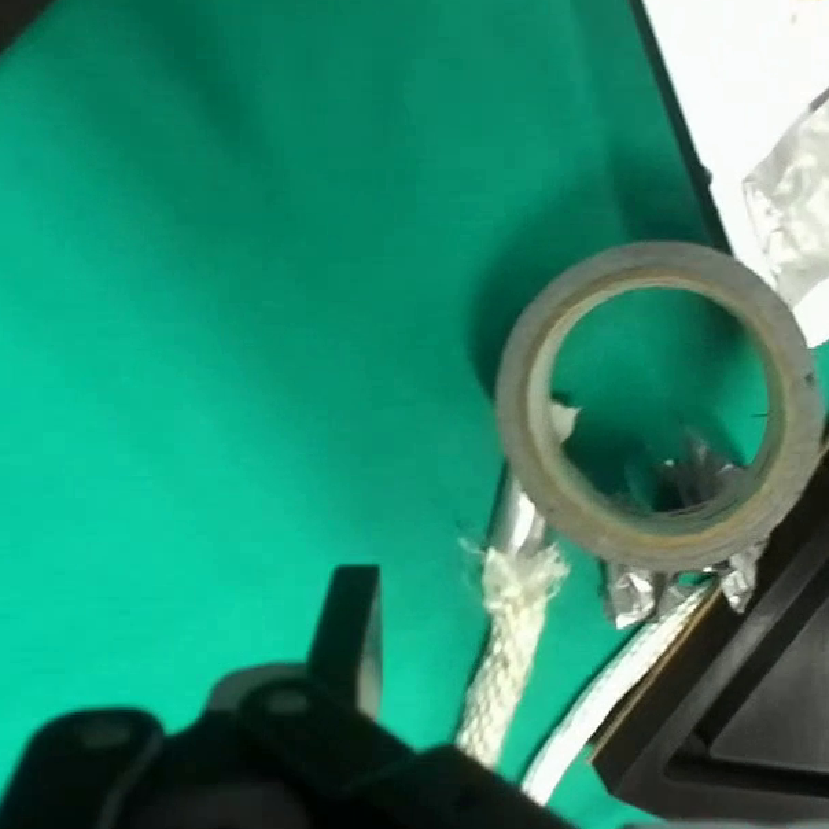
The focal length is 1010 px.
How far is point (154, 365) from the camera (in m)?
0.32
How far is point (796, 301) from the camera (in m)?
0.37
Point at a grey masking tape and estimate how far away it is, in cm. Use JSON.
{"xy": [670, 542], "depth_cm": 32.2}
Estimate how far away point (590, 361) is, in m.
0.36
